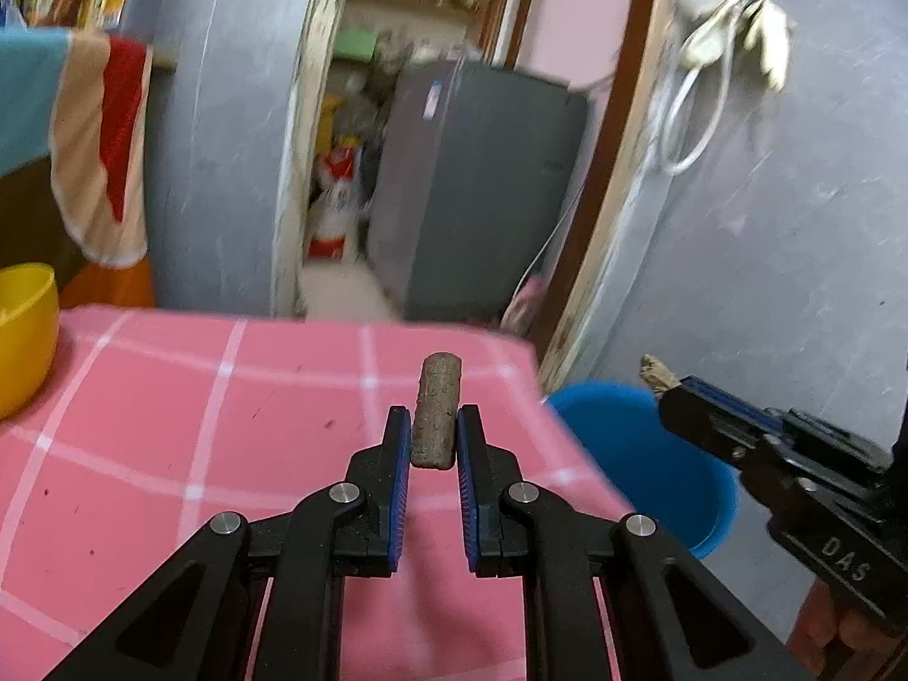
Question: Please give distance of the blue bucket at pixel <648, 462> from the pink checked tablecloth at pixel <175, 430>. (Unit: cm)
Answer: The distance is about 54.4 cm.

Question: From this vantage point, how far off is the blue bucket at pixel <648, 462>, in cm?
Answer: Its depth is about 45.0 cm.

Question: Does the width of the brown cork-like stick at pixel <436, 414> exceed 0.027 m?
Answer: no

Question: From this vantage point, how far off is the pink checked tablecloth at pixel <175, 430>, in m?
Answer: I'd say 0.187 m.

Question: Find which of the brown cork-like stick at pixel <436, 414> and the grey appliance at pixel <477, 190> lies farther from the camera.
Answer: That would be the grey appliance.

